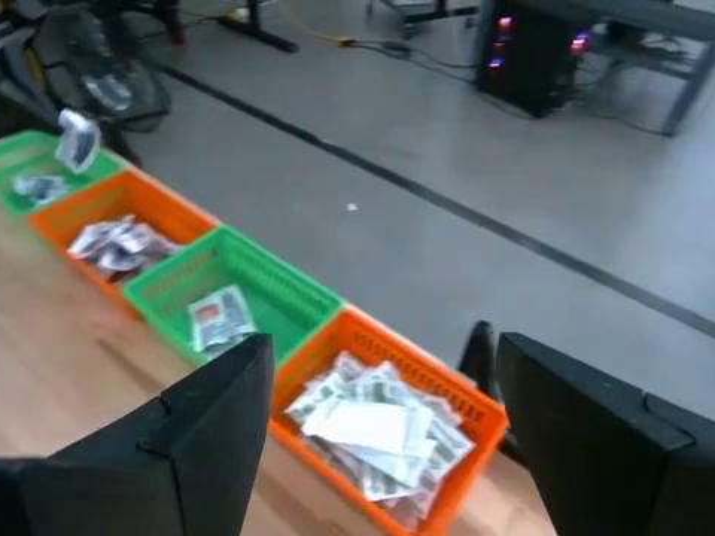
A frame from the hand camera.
- Pick the farther one: point (x=522, y=29) or point (x=182, y=168). Use a full sentence.
- For point (x=522, y=29) versus point (x=182, y=168), the deeper object is point (x=522, y=29).
- Pick the farther one: point (x=607, y=313) or point (x=377, y=85). Use a full sentence.
- For point (x=607, y=313) versus point (x=377, y=85), the deeper object is point (x=377, y=85).
- Pick the farther one: point (x=268, y=224) or point (x=466, y=161). Use a full sentence.
- For point (x=268, y=224) versus point (x=466, y=161), the deeper object is point (x=466, y=161).
